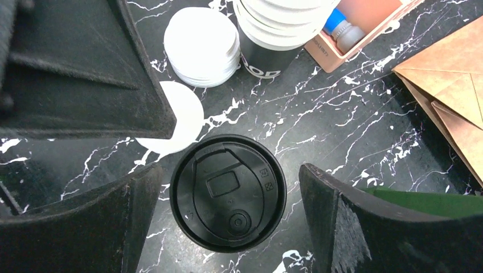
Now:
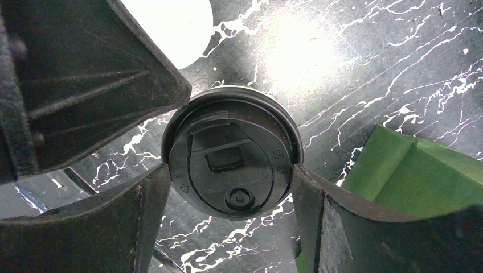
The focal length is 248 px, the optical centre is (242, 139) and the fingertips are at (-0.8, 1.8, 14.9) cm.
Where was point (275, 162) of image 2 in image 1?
[263, 181]
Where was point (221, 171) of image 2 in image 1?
[220, 195]
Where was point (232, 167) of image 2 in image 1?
[228, 191]
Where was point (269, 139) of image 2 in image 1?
[256, 160]
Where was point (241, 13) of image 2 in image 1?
[225, 110]
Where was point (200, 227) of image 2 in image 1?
out of view
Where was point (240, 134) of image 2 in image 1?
[234, 158]
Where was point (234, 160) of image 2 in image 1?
[230, 184]
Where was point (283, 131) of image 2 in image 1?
[265, 160]
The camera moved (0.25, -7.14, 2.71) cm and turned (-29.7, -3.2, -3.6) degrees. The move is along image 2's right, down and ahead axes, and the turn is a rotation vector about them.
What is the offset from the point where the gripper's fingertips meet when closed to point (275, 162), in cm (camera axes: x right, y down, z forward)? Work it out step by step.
Same point in image 1: (263, 181)
Lens distortion: small
Without the rotation = (263, 181) rotated by (29.7, 3.2, 3.6) degrees = (280, 50)
Disparity in y = 50 - 162 = -112 px
Pixels from centre = 50 - 139 = -89 px
Depth = (focal length * move down - pixels from centre * move ahead) / disparity = (248 * (-7.14) - (-89) * 2.71) / (-112) = (-1770.72 - (-241.19)) / (-112) = -1529.53 / (-112) = 13.7 cm
Right of the camera = (x - centre x) * depth / focal length = (275 - 242) * 13.7 / 248 = 1.8 cm
Down from the camera = (y - centre y) * depth / focal length = (162 - 139) * 13.7 / 248 = 1.3 cm
Offset = (right, down, depth) - fingertips = (1.8, 1.3, 13.7) - (-0.8, 1.8, 14.9) = (2.6, -0.5, -1.2) cm
If I closed now, would that point be between the fingertips? maybe
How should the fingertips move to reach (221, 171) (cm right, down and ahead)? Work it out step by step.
Same point in image 1: (220, 195)
Lens distortion: small
Without the rotation = (220, 195) rotated by (29.7, 3.2, 3.6) degrees = (235, 62)
Disparity in y = 62 - 171 = -109 px
Pixels from centre = 62 - 139 = -77 px
Depth = (focal length * move down - pixels from centre * move ahead) / disparity = (248 * (-7.14) - (-77) * 2.71) / (-109) = (-1770.72 - (-208.67)) / (-109) = -1562.05 / (-109) = 14.3 cm
Right of the camera = (x - centre x) * depth / focal length = (221 - 242) * 14.3 / 248 = -1.2 cm
Down from the camera = (y - centre y) * depth / focal length = (171 - 139) * 14.3 / 248 = 1.8 cm
Offset = (right, down, depth) - fingertips = (-1.2, 1.8, 14.3) - (-0.8, 1.8, 14.9) = (-0.4, 0.0, -0.6) cm
If I closed now, would that point be between the fingertips? yes
